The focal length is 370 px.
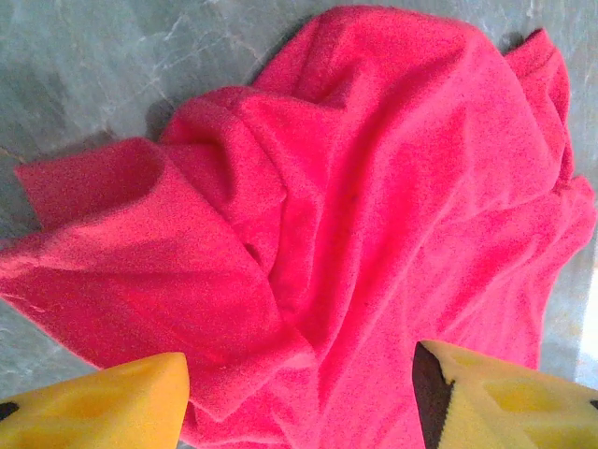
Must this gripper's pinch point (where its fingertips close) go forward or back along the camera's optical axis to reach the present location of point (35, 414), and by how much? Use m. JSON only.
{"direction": "back", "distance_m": 0.030}

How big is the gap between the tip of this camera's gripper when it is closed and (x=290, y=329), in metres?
0.057

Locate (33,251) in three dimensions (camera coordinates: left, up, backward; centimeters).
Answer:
(6.8, -0.7, -9.4)

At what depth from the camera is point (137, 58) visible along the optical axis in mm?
117

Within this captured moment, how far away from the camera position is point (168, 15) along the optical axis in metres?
0.119

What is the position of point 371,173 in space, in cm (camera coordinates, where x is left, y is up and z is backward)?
(-3.5, 2.3, -16.5)

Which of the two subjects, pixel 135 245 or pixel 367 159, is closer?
pixel 135 245

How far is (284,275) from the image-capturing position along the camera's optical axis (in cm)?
15.8

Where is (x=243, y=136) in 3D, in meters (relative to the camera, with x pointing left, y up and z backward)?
(0.016, 0.027, -0.112)

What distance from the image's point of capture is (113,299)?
0.112 metres

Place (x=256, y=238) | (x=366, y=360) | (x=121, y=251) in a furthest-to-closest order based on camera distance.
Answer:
(x=366, y=360)
(x=256, y=238)
(x=121, y=251)

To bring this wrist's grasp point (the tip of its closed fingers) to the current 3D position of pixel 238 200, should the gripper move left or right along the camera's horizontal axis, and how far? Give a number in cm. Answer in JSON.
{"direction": "left", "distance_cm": 1.9}

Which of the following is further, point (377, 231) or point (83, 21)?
point (377, 231)

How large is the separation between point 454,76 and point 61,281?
0.171 metres

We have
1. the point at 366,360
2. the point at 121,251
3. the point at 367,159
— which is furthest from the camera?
the point at 366,360

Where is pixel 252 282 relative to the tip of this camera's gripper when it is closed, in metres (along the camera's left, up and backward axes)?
(0.017, 0.014, -0.043)

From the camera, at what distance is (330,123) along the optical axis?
0.430ft

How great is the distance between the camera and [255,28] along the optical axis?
13.7cm

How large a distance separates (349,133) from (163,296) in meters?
0.103

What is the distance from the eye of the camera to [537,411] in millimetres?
61

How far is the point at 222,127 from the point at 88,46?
0.152 ft

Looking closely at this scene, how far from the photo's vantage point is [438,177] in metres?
0.185

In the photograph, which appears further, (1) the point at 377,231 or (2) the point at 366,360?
(2) the point at 366,360

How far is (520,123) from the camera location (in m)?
0.210

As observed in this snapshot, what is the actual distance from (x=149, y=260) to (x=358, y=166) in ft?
0.327

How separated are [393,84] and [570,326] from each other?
1.761ft
